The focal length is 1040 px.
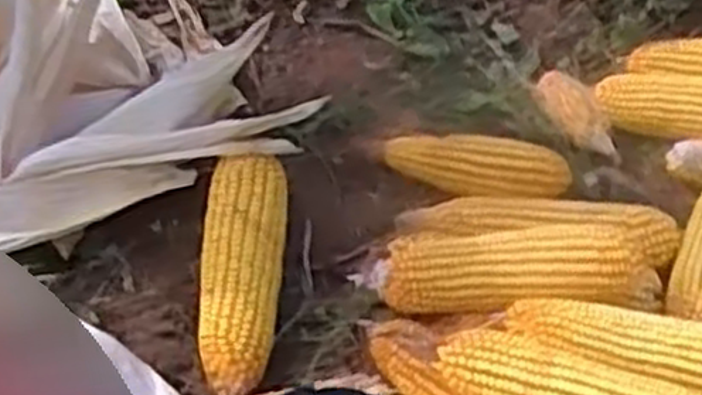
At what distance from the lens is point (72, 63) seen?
949mm

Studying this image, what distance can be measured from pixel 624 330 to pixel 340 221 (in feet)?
0.881

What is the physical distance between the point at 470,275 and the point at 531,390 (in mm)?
108

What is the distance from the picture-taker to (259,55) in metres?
1.012

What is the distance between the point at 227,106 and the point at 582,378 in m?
0.399

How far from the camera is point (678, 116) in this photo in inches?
38.33

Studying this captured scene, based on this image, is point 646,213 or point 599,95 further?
point 599,95

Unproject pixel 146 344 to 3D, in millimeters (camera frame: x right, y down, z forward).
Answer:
(-158, 114, 808)

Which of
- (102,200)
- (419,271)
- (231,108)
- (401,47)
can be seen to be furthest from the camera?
(401,47)

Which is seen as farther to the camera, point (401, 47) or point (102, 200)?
point (401, 47)

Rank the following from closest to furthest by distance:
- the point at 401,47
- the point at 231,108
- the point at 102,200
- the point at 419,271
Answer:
the point at 419,271
the point at 102,200
the point at 231,108
the point at 401,47

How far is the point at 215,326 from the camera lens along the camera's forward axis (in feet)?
2.491

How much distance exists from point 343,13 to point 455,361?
1.521ft

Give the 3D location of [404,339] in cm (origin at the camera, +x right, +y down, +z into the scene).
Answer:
(3.8, 10.0, 73.9)

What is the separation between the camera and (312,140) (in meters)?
0.930

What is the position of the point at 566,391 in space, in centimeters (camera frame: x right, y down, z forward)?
(14.2, 12.7, 68.6)

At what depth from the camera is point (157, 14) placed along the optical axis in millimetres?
1080

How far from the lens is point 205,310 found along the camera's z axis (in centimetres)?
76.8

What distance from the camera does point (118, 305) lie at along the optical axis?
0.815m

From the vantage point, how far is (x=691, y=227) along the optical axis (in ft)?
2.875

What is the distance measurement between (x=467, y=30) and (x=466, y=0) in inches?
1.54

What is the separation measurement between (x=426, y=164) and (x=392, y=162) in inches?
1.15
